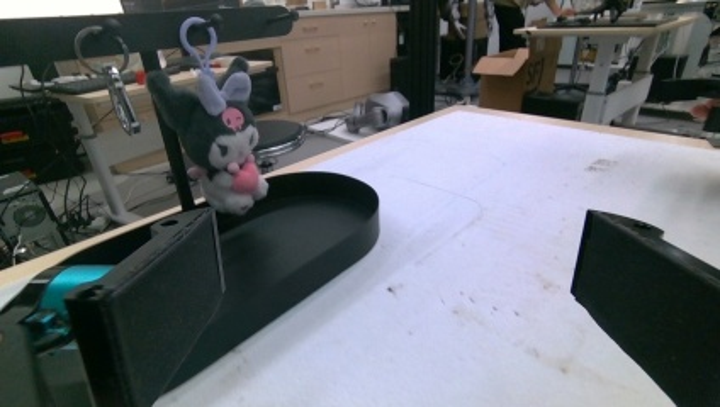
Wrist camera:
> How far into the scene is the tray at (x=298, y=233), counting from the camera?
35.3 cm.
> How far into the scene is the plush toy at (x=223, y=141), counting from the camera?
28.8 cm.
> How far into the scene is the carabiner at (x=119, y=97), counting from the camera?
25.3 cm.
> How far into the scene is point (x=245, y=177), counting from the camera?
31.3 cm.
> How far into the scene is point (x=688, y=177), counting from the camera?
41.6 cm.
